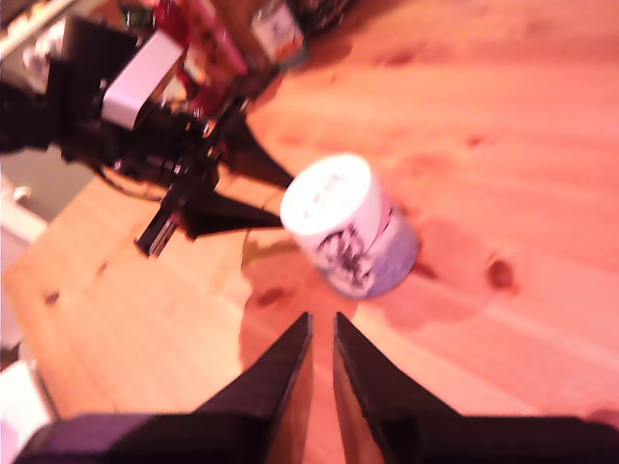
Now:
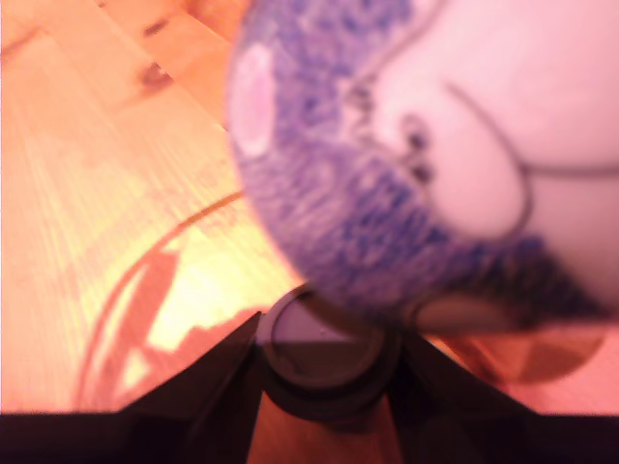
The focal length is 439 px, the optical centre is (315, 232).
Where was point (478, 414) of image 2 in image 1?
on the gripper
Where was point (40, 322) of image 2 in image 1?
[239, 274]
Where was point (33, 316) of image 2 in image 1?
[235, 274]
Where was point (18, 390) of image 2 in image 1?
[243, 294]
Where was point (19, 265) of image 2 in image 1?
[218, 263]
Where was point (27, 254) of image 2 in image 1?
[219, 258]
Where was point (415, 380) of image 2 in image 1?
on the gripper
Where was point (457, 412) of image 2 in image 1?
on the gripper
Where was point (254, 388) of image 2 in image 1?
on the gripper
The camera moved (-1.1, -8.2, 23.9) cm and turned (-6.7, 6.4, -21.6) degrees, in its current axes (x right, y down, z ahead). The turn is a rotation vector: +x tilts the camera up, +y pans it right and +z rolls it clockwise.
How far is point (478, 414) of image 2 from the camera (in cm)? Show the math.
In image 1: it moves with the camera, so can't triangulate
Estimated depth ≈ 7.8 cm
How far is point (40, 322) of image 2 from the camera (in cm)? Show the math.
In image 1: (239, 274)
Lens distortion: small
Without the rotation = (239, 274) rotated by (6.7, -6.4, 21.6) degrees = (188, 183)
Shift in x = 188 − 40 = 148 px
Pixels from centre = 188 − 315 = -127 px
Depth = (focal length × move right − pixels from centre × move ahead) ÷ shift = (439 × (-1.1) − (-127) × 23.9) ÷ 148 = (-482.9 − (-3035.3)) ÷ 148 = 2552.4 ÷ 148 = 17.2 cm
